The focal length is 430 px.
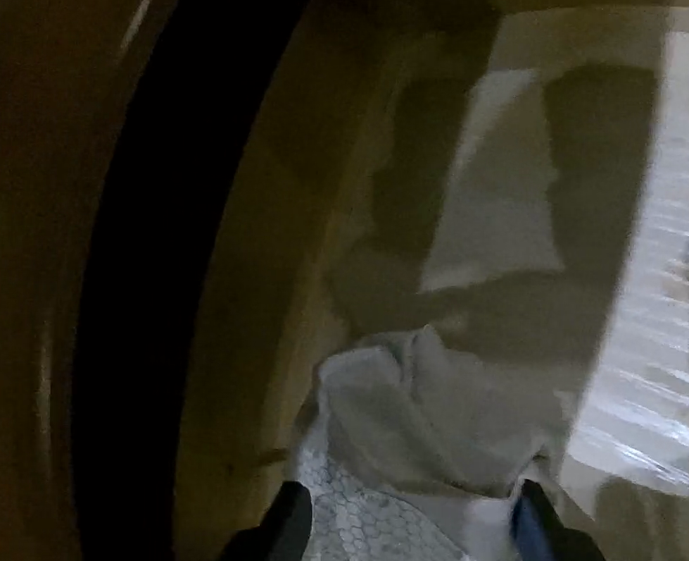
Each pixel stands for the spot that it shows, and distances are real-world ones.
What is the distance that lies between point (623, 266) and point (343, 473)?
115 millimetres

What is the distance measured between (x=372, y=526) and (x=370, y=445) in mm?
27

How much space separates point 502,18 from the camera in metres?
0.184

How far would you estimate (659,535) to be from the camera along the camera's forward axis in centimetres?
8.6

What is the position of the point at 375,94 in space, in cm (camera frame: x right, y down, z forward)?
(1.3, -10.2, 22.0)

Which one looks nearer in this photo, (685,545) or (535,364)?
(685,545)

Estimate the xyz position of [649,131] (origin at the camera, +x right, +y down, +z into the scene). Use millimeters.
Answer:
(101, -59, 118)

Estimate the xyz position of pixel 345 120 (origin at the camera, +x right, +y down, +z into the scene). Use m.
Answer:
(-0.002, -0.082, 0.212)

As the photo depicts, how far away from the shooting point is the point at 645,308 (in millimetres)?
111

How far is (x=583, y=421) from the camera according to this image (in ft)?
0.388

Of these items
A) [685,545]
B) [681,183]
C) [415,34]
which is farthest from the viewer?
[415,34]

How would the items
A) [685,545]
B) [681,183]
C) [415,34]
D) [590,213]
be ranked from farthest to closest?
1. [415,34]
2. [590,213]
3. [681,183]
4. [685,545]

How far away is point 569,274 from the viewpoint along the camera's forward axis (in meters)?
0.134

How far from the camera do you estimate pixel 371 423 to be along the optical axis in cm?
13.6

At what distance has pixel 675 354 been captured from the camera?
10.0 cm

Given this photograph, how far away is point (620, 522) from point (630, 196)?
108 mm

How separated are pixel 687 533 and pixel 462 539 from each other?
0.072 meters

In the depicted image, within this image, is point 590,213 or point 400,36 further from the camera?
point 400,36

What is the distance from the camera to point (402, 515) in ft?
0.383

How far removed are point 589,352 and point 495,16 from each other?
176 mm

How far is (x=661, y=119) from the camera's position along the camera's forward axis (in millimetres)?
114

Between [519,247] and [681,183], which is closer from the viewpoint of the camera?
[681,183]

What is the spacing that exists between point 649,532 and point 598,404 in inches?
1.79
